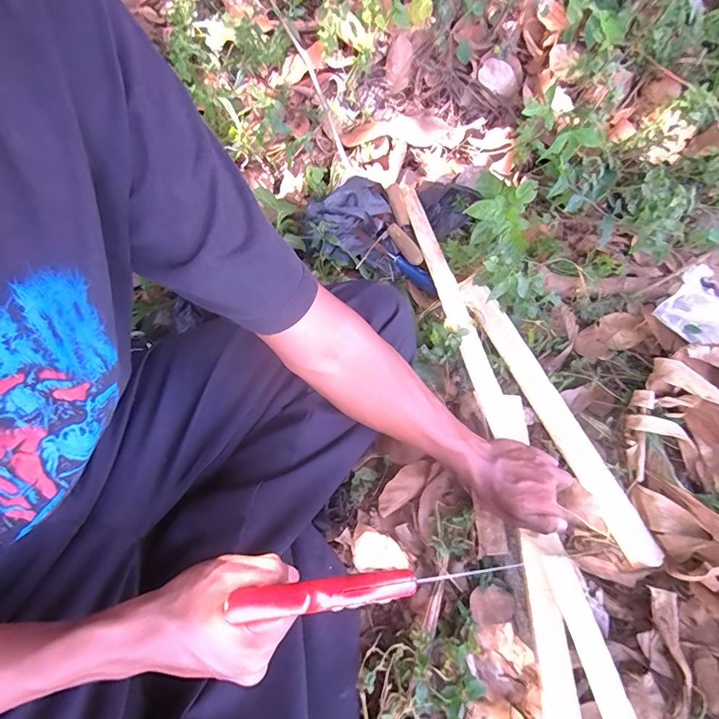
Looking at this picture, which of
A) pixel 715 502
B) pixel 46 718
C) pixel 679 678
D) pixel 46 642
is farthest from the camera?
pixel 715 502

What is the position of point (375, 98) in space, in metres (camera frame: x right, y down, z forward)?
(0.032, -0.533, 0.845)

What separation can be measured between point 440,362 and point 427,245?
21.9cm

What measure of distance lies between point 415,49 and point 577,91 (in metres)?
0.342

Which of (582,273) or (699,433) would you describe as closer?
(699,433)

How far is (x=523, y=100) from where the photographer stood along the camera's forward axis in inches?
33.22

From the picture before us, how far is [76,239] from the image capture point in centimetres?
23.5

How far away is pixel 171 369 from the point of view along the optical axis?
44.4cm

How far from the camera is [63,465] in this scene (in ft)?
1.030

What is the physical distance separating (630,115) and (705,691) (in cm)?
97.3

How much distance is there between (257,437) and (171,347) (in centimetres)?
13.6

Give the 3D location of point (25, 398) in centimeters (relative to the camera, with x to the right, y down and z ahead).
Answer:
(-23.1, 2.7, 28.7)

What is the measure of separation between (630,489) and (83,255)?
65.7 cm

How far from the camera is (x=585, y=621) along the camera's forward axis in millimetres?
428

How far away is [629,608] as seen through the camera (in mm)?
498

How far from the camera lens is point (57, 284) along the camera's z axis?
0.252m

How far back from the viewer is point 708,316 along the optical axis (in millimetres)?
656

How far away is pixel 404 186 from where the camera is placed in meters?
0.780

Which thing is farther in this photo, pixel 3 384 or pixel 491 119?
pixel 491 119

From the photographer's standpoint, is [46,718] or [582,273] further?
[582,273]

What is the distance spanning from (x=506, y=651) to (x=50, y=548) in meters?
0.475

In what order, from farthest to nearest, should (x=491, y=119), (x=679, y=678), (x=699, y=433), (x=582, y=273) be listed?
(x=491, y=119)
(x=582, y=273)
(x=699, y=433)
(x=679, y=678)

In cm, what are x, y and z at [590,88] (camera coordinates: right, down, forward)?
(45.8, -53.8, 82.1)
